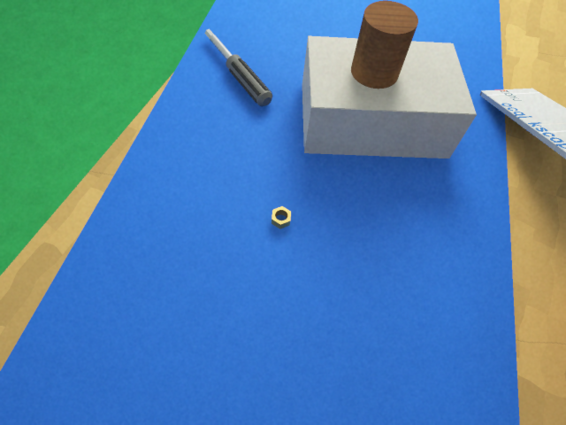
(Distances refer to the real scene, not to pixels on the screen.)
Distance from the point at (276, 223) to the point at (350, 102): 98 mm
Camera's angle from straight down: 32°
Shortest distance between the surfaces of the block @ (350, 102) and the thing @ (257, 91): 26 mm
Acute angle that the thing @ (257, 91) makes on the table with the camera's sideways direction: 57°
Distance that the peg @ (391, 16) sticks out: 44 mm
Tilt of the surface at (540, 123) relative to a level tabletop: 22°
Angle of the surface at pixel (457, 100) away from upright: 90°
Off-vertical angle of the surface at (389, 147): 0°
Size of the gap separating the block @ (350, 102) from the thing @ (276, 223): 57 mm
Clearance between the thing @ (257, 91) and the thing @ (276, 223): 99 mm
